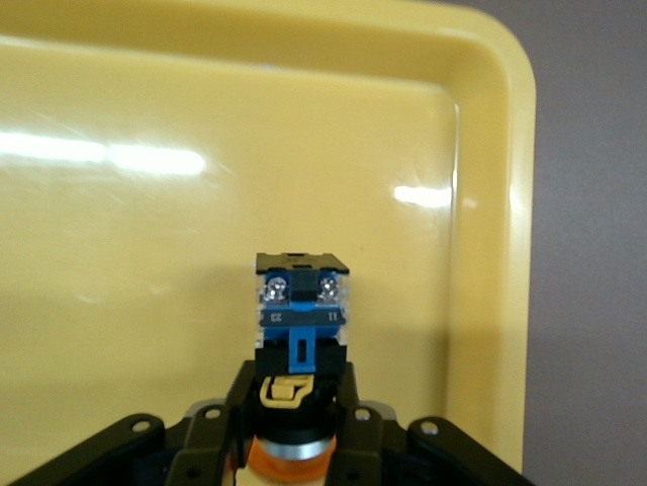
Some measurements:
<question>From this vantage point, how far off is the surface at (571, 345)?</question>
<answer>20.9 cm</answer>
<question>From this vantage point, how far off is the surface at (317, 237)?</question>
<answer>19.1 cm</answer>
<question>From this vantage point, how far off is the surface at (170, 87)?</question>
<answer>18.2 cm</answer>
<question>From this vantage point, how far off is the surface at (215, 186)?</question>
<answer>18.4 cm</answer>
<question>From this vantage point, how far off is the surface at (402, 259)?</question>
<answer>19.7 cm</answer>
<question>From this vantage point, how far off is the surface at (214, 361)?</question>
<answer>18.3 cm</answer>
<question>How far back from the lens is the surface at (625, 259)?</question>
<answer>21.5 cm</answer>
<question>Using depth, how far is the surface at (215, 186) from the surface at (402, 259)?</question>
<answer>9.8 cm</answer>
